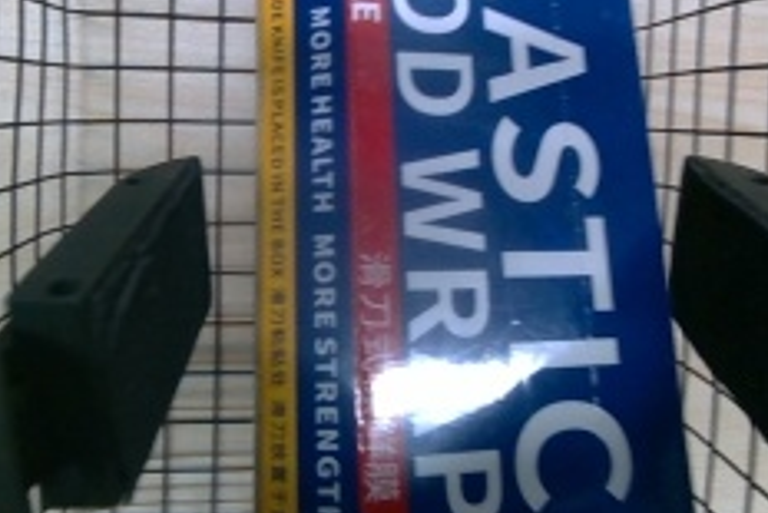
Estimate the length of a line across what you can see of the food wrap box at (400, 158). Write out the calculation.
Real span ≈ 4.8 cm
Endpoints: (263, 158), (647, 158)
Span in pixels = 647 - 263 = 384 px
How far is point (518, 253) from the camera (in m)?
0.09
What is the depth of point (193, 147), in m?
0.18
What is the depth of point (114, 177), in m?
0.18
